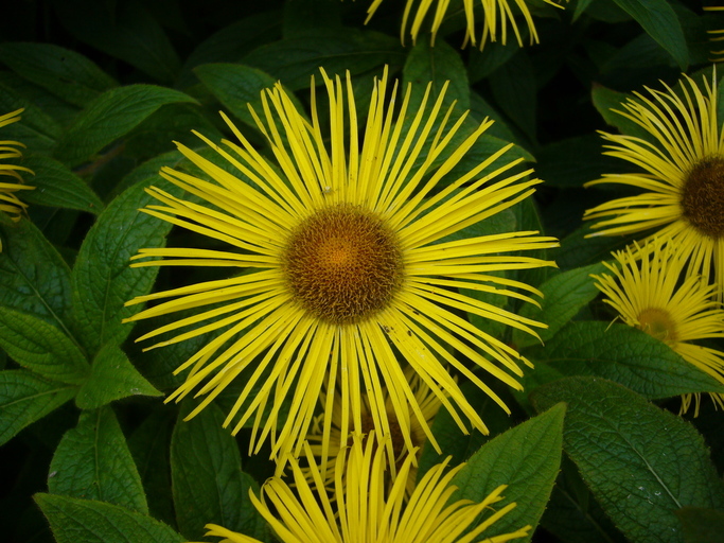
> dist the broad green leaf at pixel (112,265) to the flower center at pixel (343,264) in centimetres?
4.8 centimetres
> With the gripper opened to 5 centimetres, will the flower center at pixel (343,264) fit between the fingers? (Y/N)
Y
> I'd like the distance from the camera to the broad green leaf at pixel (112,265). (Unit: centimetres)
19.5 centimetres
> Tell me the distance from the viewpoint to the flower center at pixel (343,264). (Unit: centimetres)
21.0 centimetres
